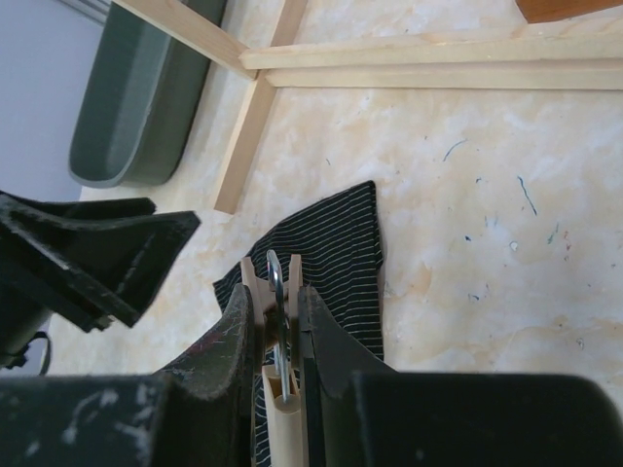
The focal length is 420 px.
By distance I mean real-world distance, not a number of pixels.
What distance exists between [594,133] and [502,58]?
0.060 m

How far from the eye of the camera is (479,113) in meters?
0.259

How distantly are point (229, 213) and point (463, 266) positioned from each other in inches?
9.19

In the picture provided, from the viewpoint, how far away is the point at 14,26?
688 millimetres

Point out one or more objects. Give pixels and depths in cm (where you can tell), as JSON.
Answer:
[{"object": "underwear", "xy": [341, 243], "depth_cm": 30.7}, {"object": "hanger", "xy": [283, 417]}]

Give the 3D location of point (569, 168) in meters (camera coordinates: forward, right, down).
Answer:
(0.220, 0.133, -0.033)

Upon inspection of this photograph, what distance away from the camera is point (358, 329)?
0.281m

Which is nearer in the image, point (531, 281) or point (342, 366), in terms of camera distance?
point (342, 366)

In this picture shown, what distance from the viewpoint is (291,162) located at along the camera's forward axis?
1.203 feet

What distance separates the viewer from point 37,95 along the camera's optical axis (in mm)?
718

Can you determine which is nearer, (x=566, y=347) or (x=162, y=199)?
(x=566, y=347)

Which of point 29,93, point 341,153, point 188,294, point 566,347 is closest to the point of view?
point 566,347

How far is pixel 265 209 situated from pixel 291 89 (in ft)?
0.372

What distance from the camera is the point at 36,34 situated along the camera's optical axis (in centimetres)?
71.1

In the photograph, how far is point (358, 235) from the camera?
29.7cm

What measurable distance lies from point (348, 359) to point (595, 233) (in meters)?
0.180

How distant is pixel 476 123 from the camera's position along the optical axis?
0.850ft

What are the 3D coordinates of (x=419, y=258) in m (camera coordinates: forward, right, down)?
(0.266, 0.067, 0.016)
